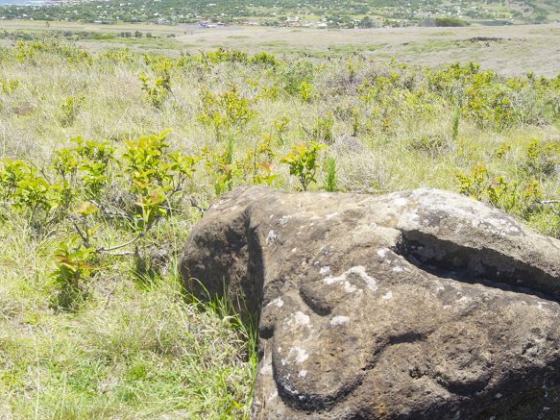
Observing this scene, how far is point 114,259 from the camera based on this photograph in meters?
3.87

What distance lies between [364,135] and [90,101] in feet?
14.0

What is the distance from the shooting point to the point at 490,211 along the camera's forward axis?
2.48 m

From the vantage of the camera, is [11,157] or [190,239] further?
[11,157]

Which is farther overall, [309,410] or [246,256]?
[246,256]

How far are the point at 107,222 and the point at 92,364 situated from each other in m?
1.87

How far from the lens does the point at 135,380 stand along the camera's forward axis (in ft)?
9.12

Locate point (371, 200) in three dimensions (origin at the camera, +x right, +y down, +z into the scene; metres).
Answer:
(0.49, -0.05, 2.80)

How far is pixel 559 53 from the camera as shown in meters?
25.8

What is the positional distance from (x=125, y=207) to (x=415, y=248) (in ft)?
10.1

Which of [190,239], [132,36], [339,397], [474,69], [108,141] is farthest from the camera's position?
[132,36]

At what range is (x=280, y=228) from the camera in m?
2.85

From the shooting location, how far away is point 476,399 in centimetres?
205

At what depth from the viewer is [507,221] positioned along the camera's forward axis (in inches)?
95.4

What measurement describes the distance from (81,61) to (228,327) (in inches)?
406

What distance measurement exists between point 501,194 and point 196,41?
38.0 m

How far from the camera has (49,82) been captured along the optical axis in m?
9.07

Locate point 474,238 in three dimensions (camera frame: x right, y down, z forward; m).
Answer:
(0.88, 0.13, 2.34)

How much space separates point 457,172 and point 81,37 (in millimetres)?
39028

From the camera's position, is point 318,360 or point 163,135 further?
point 163,135

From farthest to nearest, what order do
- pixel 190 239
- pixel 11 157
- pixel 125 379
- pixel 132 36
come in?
1. pixel 132 36
2. pixel 11 157
3. pixel 190 239
4. pixel 125 379

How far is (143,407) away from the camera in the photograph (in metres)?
2.59

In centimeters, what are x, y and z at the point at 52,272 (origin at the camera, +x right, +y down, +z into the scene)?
(-157, 43, 355)
